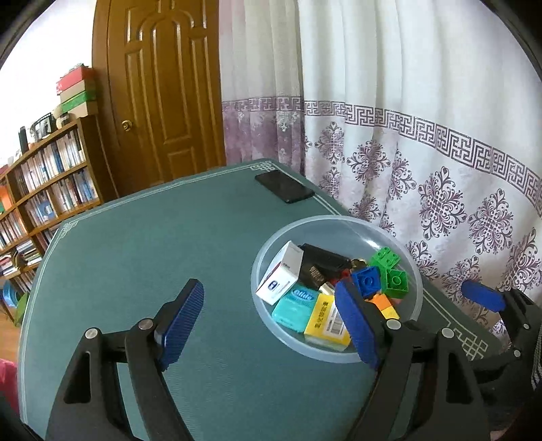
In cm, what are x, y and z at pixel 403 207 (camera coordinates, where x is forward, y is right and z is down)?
(40.1, 30.8, -4.4)

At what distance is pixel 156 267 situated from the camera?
0.308 meters

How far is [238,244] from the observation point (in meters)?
0.346

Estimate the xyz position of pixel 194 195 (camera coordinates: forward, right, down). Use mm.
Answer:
(495, -184, -78)

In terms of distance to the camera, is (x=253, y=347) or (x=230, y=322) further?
(x=230, y=322)

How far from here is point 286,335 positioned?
18.8 centimetres

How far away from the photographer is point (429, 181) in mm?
313

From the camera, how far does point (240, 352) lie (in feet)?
0.663

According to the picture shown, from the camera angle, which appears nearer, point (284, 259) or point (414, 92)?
point (284, 259)

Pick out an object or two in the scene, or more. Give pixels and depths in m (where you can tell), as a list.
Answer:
- teal box (293, 305): 0.204 m
- wooden door (163, 95): 0.967 m
- white box (281, 278): 0.207 m
- clear plastic bowl (271, 244)
- black phone (285, 186): 0.492 m
- mat (136, 258): 0.324 m

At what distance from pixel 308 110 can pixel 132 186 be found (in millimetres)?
1206

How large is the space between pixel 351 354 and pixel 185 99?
139.8cm

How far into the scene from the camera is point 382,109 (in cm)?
40.0

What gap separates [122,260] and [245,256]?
0.239 meters

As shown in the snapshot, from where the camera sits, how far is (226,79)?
748 mm

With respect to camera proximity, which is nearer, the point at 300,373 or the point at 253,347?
the point at 300,373

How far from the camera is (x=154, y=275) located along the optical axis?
294mm

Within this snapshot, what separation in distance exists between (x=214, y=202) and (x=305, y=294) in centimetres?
32.5
